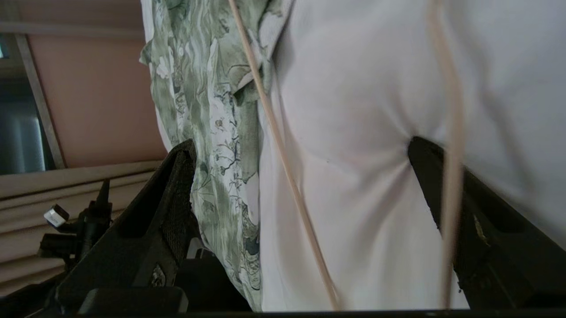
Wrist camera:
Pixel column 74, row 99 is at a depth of 55.4 inches.
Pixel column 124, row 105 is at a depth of 59.1 inches.
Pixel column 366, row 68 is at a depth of 4.1 inches.
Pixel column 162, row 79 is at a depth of 22.4 inches.
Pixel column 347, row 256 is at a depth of 5.3 inches.
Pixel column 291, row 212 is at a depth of 6.9 inches.
